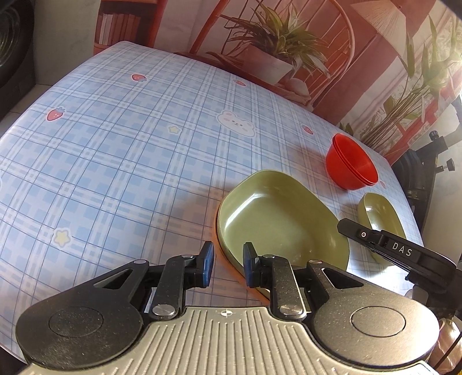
* **the green square plate at 274,219 ↔ the table at 116,159 distance:** 181 mm.
* **front-most of pixel 262,14, the green square plate at 274,219:** The green square plate at 274,219.
* **camera proximity pixel 284,181 vs pixel 265,313:** Pixel 265,313.
* **the table at 116,159 depth:** 206 mm.
* **distance from camera to pixel 252,236:** 207 mm.
